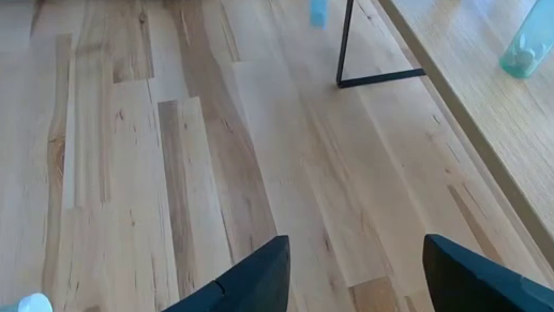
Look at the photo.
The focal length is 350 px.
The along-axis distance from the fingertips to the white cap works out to 10 cm.
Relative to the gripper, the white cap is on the left.
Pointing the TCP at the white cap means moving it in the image down.
